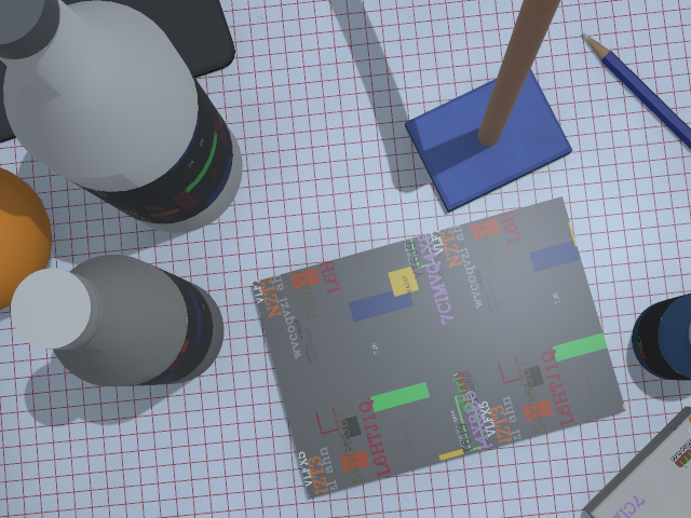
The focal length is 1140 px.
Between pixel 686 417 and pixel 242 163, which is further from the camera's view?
pixel 242 163

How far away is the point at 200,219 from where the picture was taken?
2.090 ft

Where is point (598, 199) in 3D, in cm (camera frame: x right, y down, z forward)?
(14.5, -3.4, 65.2)

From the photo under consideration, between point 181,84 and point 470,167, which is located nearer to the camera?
point 181,84

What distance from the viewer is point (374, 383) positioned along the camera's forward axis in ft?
2.082

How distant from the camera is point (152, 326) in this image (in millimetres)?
497

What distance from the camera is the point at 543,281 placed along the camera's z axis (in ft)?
2.087

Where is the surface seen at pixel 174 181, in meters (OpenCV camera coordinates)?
(-0.080, -0.036, 0.533)

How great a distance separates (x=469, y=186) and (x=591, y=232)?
2.99 inches

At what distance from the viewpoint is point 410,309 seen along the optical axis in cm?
63.8

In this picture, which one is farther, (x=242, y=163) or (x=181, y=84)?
(x=242, y=163)

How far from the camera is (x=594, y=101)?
2.159 feet

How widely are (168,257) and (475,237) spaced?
0.176 metres

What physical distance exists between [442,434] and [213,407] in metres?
0.131

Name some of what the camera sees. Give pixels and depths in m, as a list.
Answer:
- box (690, 478): 0.609 m
- book (437, 346): 0.635 m

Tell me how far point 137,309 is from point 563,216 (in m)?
0.264

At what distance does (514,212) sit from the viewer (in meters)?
0.641

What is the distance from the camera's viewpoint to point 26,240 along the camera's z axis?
0.605 m
